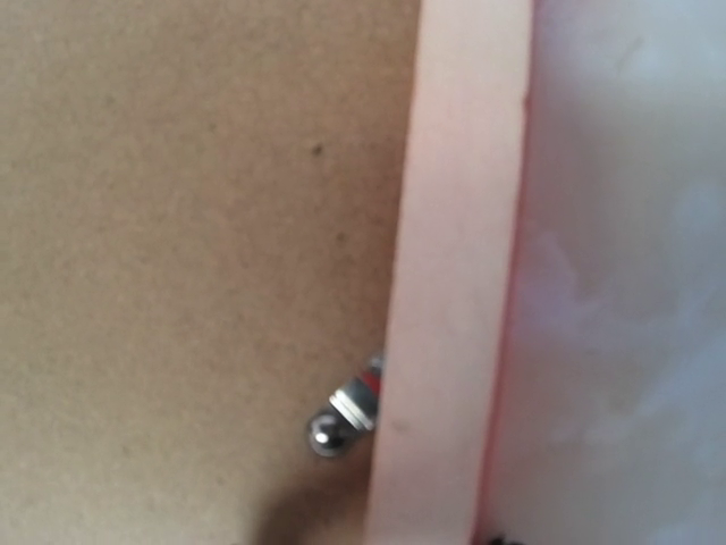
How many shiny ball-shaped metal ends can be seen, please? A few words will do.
Just one

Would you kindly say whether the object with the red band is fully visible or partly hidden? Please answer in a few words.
Partly hidden

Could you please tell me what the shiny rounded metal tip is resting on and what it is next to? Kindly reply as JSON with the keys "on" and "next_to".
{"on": "brown surface", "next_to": "pale pinkish strip"}

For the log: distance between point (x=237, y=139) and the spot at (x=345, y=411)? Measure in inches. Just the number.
2.2

